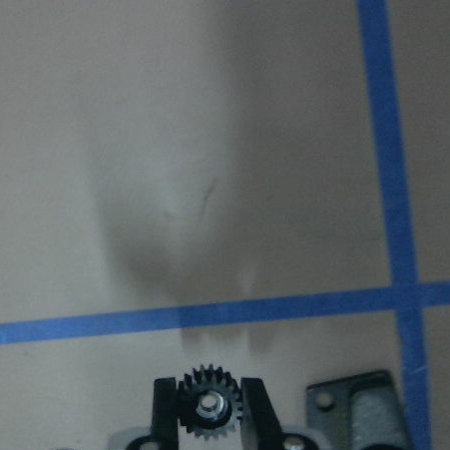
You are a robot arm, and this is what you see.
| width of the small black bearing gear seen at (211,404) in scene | 2 cm |
